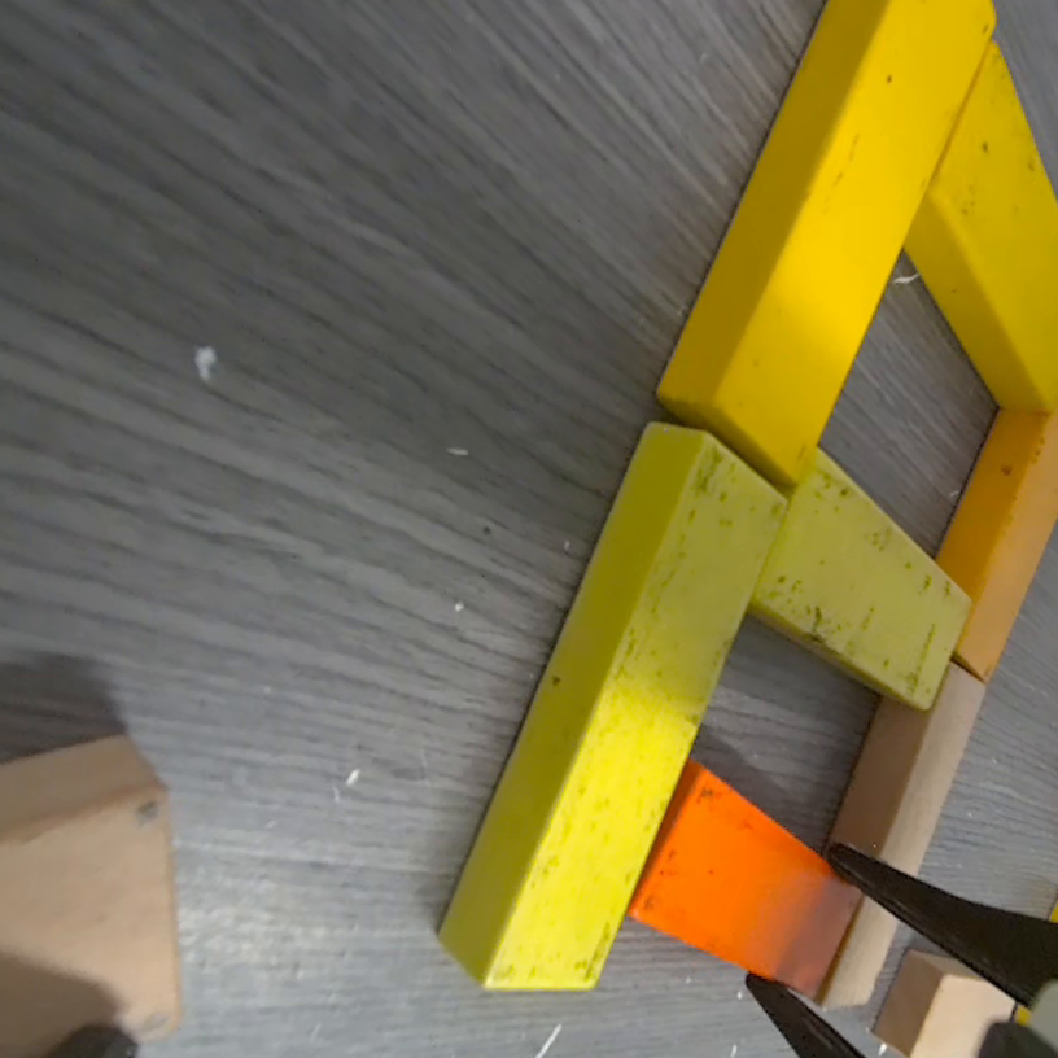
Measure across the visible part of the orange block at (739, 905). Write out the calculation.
Physical span: about 2.8 cm
Opposite edges: (717, 955), (777, 823)
Apparent span = sqrt((777 - 717)^2 + (955 - 823)^2) = 145 px
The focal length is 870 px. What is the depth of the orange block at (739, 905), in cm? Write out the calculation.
Depth = focal length * physical span / apparent span = 870 * 2.8 / 145 = 16.8 cm
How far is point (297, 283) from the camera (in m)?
0.102
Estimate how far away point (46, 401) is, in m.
0.088
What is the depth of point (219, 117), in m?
0.092
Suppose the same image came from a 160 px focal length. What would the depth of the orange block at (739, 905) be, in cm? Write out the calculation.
Depth = focal length * physical span / apparent span = 160 * 2.8 / 145 = 3.1 cm
